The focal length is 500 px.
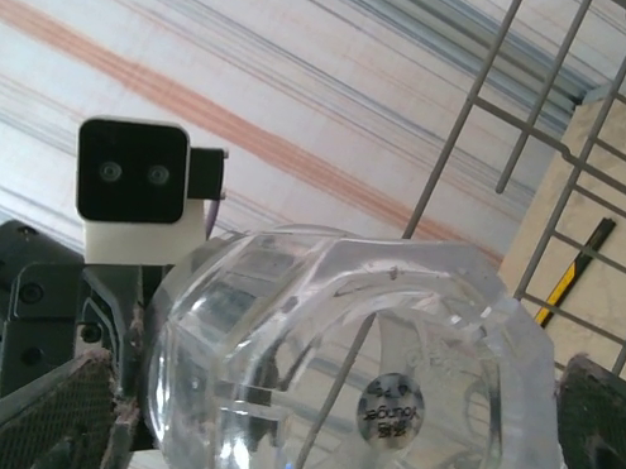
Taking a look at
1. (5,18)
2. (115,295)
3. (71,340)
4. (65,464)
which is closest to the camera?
(65,464)

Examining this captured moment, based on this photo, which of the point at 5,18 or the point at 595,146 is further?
the point at 5,18

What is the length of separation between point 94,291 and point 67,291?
1.9 cm

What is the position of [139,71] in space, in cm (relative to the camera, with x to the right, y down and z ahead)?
(-21.4, -20.2, 61.2)

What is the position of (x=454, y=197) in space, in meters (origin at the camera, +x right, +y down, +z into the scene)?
(0.193, -0.050, 0.671)

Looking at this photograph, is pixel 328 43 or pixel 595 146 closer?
pixel 595 146

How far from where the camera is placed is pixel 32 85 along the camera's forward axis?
0.600 m

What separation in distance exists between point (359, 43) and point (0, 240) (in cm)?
49.4

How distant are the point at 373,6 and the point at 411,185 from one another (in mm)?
237

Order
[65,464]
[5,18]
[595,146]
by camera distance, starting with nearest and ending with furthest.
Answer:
[65,464] < [595,146] < [5,18]

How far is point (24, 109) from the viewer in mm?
602

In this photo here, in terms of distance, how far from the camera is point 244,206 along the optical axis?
0.645 m

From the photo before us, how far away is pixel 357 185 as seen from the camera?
25.85 inches

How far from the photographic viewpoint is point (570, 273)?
1.584 ft

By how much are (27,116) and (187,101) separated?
0.190 meters

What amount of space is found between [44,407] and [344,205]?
0.590m

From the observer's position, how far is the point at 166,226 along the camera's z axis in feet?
0.690

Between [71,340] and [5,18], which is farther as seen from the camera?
[5,18]

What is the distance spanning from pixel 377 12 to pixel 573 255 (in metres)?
0.384

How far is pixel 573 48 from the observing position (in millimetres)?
574

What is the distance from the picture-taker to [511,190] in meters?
0.684

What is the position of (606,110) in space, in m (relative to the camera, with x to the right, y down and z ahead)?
(0.170, -0.072, 0.277)

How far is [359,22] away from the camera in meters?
0.630
